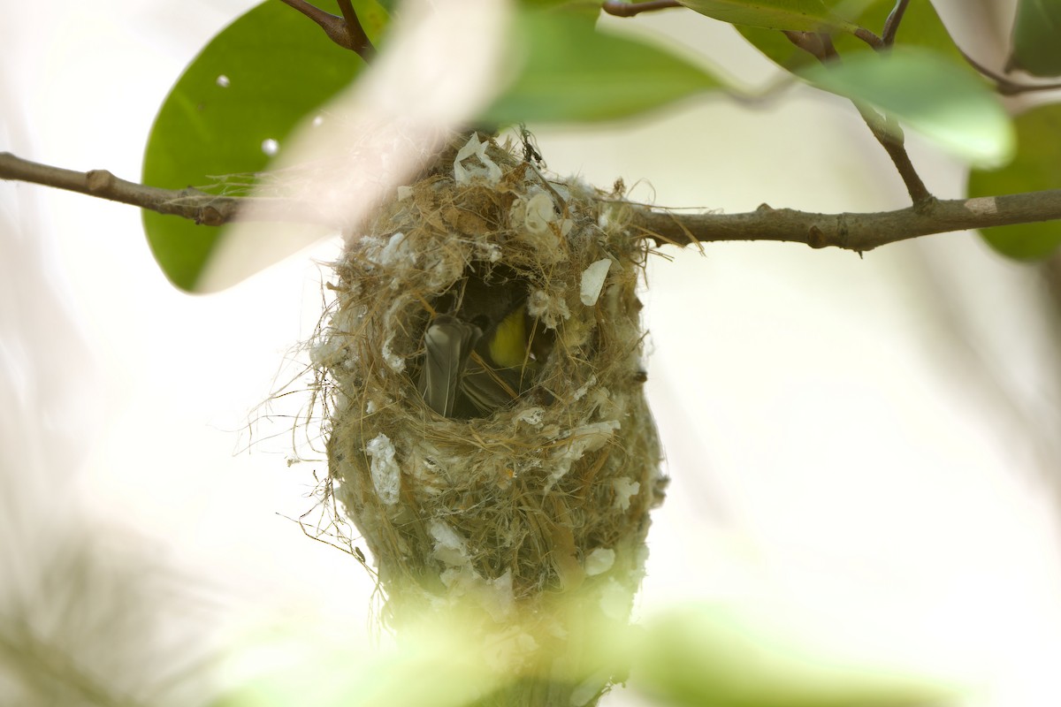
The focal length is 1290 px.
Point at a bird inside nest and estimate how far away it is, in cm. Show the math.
Location: (482, 345)
Edges: (455, 418), (509, 269)
Size in the image = √((509 - 455)² + (418 - 269)²) = 158 px
Real size ≈ 3.8 cm
Depth = focal length · real size / size in the image = 1290 · 3.8 / 158 = 31.0 cm
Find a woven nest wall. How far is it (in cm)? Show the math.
Location: (525, 453)
Edges: (474, 140), (513, 619)
Size in the image = √((513 - 474)² + (619 - 140)²) = 481 px
Real size ≈ 9.7 cm
Depth = focal length · real size / size in the image = 1290 · 9.7 / 481 = 26.0 cm
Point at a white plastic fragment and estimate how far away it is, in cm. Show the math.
Location: (384, 468)
Edges: (377, 435), (392, 505)
Size in the image = √((392 - 377)² + (505 - 435)²) = 72 px
Real size ≈ 1.4 cm
Depth = focal length · real size / size in the image = 1290 · 1.4 / 72 = 25.1 cm
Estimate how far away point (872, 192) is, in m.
0.384
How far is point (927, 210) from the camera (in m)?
0.220
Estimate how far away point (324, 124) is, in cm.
27.4
